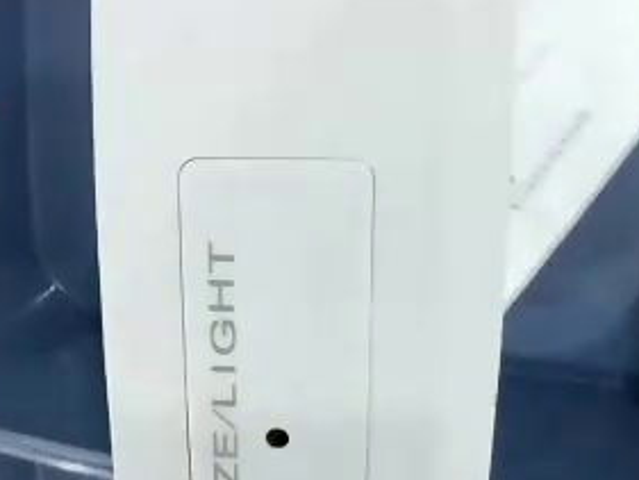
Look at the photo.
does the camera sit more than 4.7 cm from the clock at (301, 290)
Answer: yep
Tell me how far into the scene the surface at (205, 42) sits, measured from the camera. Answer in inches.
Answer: The camera is 3.3 in from the surface at (205, 42).
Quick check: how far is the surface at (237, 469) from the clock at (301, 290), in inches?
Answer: I'd say 0.9 in.
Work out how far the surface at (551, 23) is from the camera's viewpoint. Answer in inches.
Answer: Looks like 7.3 in.
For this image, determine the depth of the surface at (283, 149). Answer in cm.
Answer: It's about 8.5 cm away.
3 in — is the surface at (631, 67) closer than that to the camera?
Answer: nope
